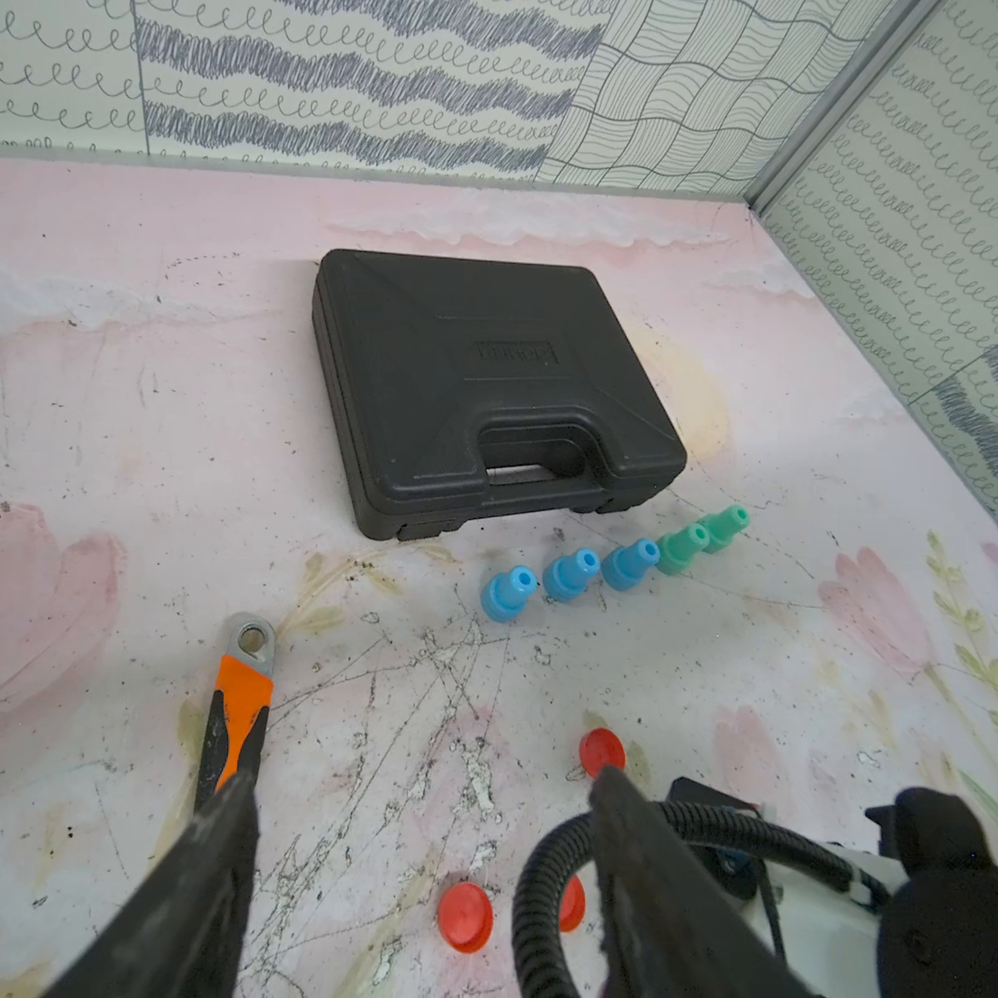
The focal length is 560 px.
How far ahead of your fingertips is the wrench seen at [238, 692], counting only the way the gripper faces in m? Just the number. 0.143
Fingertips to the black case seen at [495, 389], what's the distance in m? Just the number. 0.289
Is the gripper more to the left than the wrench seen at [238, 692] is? no
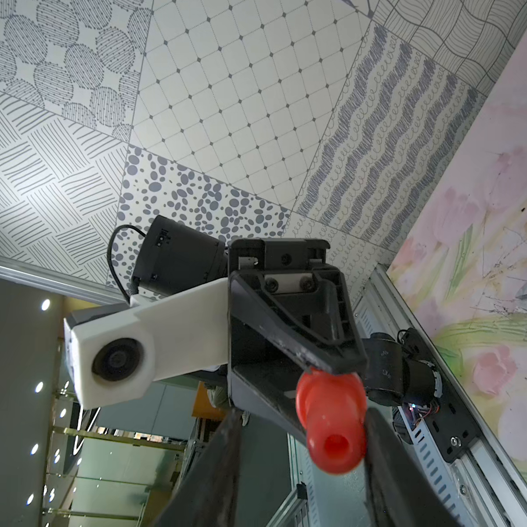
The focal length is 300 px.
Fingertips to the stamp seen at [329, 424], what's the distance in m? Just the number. 0.011
